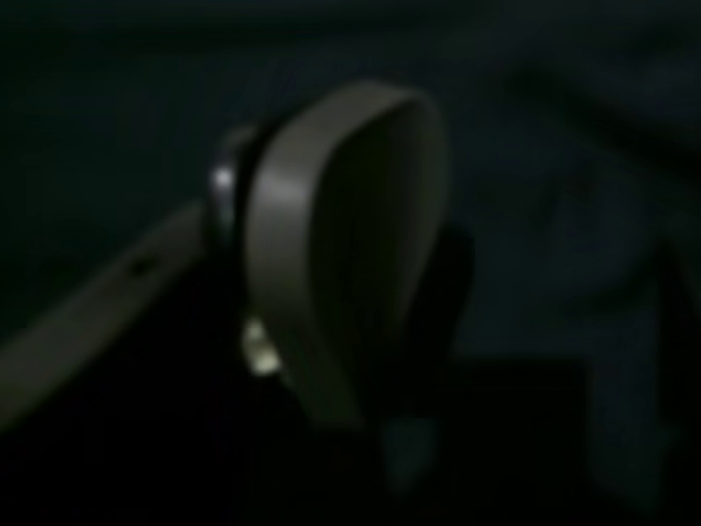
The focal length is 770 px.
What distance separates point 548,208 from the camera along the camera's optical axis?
0.179 metres

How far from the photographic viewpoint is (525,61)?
7.39 inches

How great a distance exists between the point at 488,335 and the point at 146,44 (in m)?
0.103

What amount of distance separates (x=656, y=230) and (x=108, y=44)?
0.437 ft

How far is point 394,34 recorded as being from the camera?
0.191 metres

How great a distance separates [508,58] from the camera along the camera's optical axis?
0.188 metres

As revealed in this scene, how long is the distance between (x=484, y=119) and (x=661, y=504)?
0.101 meters

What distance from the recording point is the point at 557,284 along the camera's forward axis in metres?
0.174

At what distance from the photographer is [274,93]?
0.192m

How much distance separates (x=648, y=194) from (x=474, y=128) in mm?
46

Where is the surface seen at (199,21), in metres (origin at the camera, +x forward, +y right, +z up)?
(0.193, -0.033, 0.057)

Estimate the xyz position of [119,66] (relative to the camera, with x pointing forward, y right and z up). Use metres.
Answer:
(0.193, -0.050, 0.045)

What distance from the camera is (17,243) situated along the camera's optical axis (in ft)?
0.632

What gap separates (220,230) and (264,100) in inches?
4.52

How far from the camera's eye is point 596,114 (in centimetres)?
18.6

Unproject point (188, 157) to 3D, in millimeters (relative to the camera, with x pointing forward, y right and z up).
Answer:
(191, -35, 24)

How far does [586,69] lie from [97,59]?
4.50 inches

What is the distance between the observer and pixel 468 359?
0.175 m
